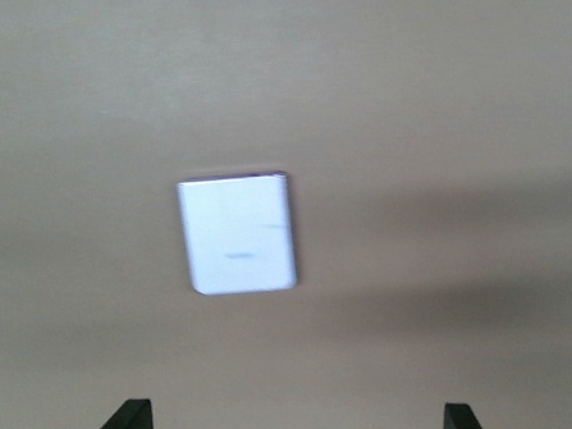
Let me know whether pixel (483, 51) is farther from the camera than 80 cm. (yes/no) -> no
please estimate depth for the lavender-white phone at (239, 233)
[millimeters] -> Depth: 367 mm.
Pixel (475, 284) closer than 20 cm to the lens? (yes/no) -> no
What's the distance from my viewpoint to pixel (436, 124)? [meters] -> Approximately 0.342 m.
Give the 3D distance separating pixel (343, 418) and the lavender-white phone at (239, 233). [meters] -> The distance is about 0.175 m.
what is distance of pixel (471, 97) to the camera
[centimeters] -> Looks like 33.5 cm.
